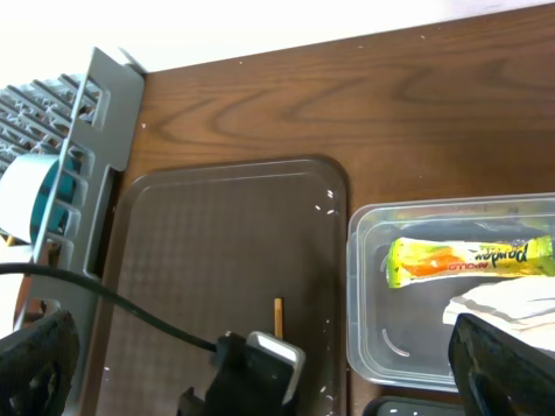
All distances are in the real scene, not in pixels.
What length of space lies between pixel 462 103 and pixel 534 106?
66 millimetres

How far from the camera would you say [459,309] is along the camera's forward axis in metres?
0.334

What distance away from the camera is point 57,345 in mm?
84

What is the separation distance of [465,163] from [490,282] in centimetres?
12.2

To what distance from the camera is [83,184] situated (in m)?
0.458

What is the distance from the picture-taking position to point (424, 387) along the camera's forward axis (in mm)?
337

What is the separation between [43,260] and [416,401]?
40.1 cm

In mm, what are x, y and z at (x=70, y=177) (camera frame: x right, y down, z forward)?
(-251, -37, 444)

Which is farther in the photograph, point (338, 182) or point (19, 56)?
point (19, 56)

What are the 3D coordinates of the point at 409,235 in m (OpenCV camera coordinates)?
(0.130, 0.028, 0.380)

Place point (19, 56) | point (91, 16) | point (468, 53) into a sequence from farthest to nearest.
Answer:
point (19, 56) > point (91, 16) > point (468, 53)

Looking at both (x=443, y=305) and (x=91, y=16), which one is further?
(x=91, y=16)

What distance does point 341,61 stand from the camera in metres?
0.478

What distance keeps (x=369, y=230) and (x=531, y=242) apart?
0.138 meters

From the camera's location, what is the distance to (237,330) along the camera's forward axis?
1.322 feet

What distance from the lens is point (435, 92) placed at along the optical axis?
427mm

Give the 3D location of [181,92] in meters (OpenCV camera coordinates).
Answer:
(-0.140, -0.168, 0.543)

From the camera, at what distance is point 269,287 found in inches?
16.07

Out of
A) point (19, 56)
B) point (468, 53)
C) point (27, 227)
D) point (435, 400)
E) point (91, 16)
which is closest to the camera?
point (435, 400)

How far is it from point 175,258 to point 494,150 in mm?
368

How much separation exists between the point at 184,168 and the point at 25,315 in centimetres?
24.5

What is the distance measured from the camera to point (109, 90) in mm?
499
